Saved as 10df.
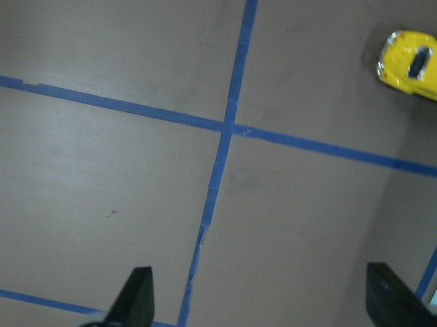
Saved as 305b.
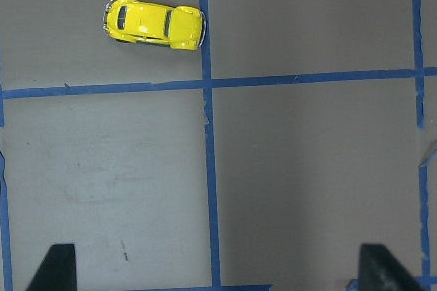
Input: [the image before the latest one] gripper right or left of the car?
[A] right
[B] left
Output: [B] left
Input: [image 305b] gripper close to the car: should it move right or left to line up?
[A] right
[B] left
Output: [B] left
